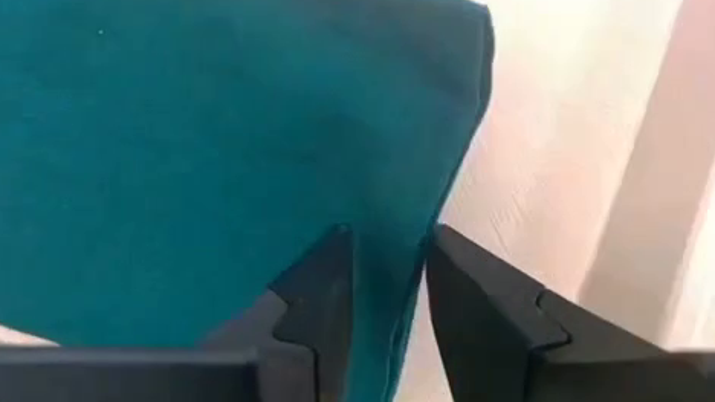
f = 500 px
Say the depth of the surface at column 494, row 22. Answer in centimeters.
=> The camera is 15.2 cm from the surface at column 494, row 22.
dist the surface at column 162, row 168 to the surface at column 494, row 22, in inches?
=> They're about 4.3 in apart.
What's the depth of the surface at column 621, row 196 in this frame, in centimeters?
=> Somewhere near 15.2 cm.
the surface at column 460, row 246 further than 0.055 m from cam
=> yes
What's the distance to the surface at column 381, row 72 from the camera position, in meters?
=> I'd say 0.134 m.
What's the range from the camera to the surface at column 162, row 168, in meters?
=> I'd estimate 0.137 m.
